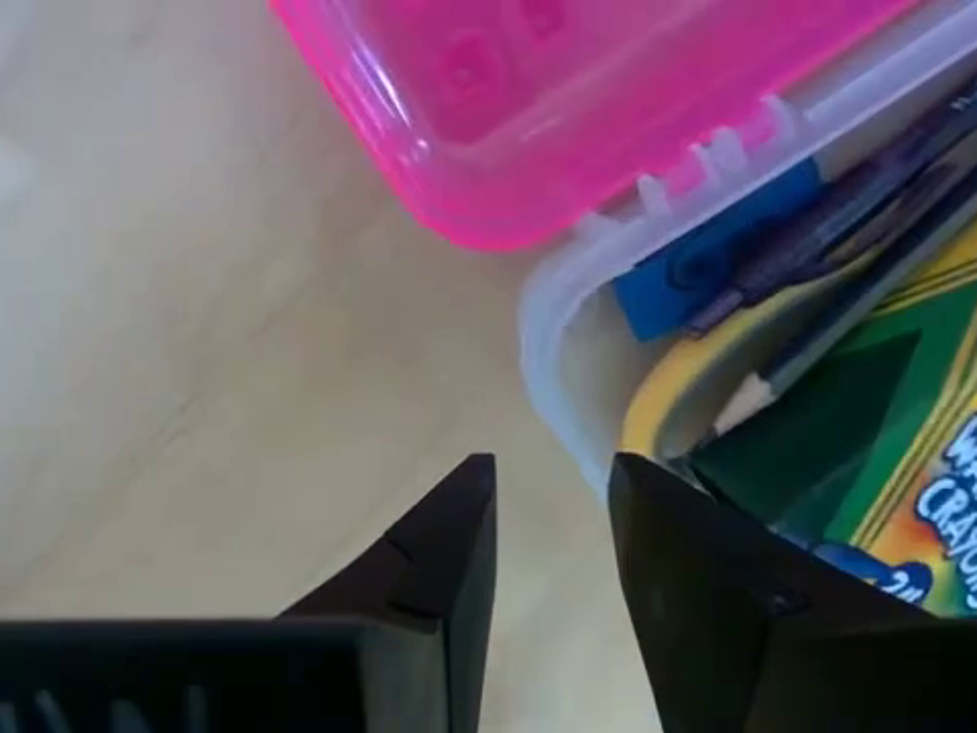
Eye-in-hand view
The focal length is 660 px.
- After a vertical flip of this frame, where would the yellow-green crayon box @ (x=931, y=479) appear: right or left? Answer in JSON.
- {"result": "right"}
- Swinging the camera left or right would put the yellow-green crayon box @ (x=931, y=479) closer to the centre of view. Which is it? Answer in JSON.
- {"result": "right"}
